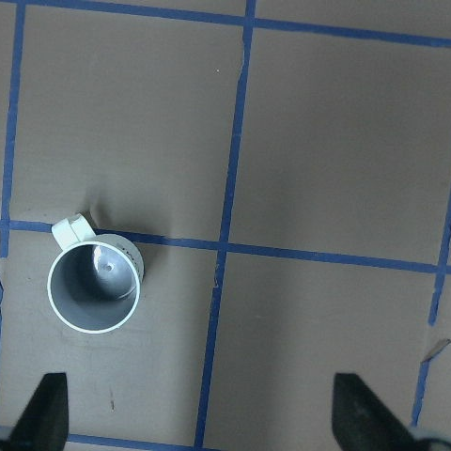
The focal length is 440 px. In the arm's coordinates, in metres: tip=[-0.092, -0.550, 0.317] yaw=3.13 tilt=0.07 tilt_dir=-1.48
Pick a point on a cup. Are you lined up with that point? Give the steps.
Cup: at (97, 272)
Where the gripper would land: (179, 267)
Offset right in the picture ≈ -0.090 m
Offset up in the picture ≈ -0.005 m
Picture right, in the arm's axes = (cos(yaw), sin(yaw)) = (cos(3.13), sin(3.13)) = (-1.000, 0.012)
Picture up, in the arm's axes = (-sin(yaw), cos(yaw)) = (-0.012, -1.000)
Move = offset right × picture right + offset up × picture up = -0.090 × (-1.000, 0.012) + (-0.005) × (-0.012, -1.000) = (0.090, 0.004) m
New position = tip + move = (-0.092, -0.550) + (0.090, 0.004) = (-0.002, -0.546) m
Length of the move = √(0.090² + 0.004²) = 0.090 m
Lined up (within 0.02 m)? 0.090 ≥ 0.02, so no
